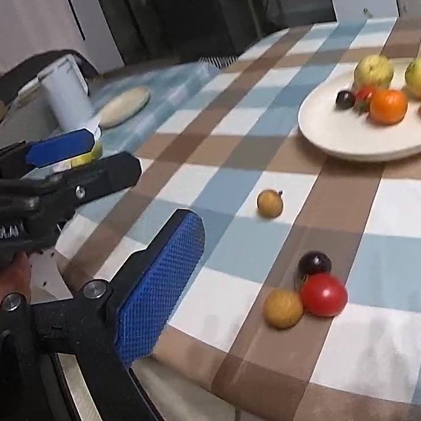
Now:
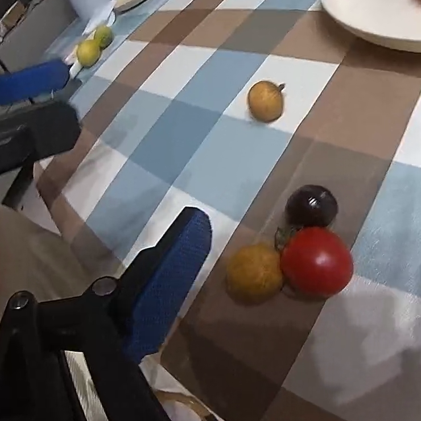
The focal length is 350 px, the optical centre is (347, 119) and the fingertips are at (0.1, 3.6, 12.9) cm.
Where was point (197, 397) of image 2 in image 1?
[243, 408]
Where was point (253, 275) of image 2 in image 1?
[282, 310]
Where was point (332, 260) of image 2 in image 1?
[334, 292]
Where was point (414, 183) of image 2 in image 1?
[379, 244]
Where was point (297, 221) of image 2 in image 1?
[307, 272]
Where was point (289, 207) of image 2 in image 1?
[299, 265]
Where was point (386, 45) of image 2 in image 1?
[350, 159]
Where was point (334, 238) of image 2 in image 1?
[333, 279]
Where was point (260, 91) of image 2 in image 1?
[266, 196]
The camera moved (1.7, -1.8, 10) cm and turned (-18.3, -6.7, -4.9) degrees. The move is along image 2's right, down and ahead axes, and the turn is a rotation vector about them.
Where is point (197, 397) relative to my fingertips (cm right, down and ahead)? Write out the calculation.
Match in image 1: (243, 408)
Lens distortion: noticeable, but triangulation still works here
With the camera's turn undone = (243, 408) rotated by (18.3, 6.7, 4.9) degrees = (285, 244)
Disparity in y = 244 - 397 = -153 px
Pixels from centre = 244 - 119 = 125 px
Depth = (focal length * move down - pixels from centre * move ahead) / disparity = (350 * (-1.8) - 125 * 10) / (-153) = (-630 - 1250) / (-153) = -1880 / (-153) = 12.3 cm
Right of the camera ~ -7.7 cm
Down from the camera ~ 14.2 cm
Offset = (right, down, depth) - fingertips = (-7.7, 14.2, 12.3) - (0.1, 3.6, 12.9) = (-7.8, 10.6, -0.6) cm
If I closed now, would that point be between the fingertips? no
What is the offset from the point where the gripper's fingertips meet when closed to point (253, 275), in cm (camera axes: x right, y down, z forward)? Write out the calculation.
Match in image 1: (282, 310)
Lens distortion: too large to triangulate
Depth by eye ~ 13.7 cm
Right of the camera ~ -4.1 cm
Down from the camera ~ 6.8 cm
Offset = (right, down, depth) - fingertips = (-4.1, 6.8, 13.7) - (0.1, 3.6, 12.9) = (-4.2, 3.2, 0.8) cm
If I closed now, would that point be between the fingertips? no
